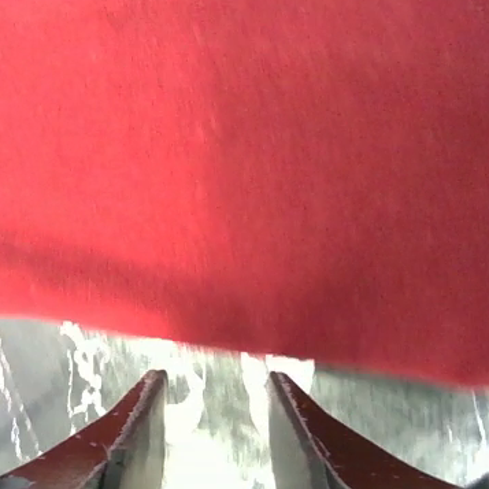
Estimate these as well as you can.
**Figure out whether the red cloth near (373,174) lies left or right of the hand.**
right

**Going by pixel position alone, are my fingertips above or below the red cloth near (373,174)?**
below

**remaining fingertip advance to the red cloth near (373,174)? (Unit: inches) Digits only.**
0.9

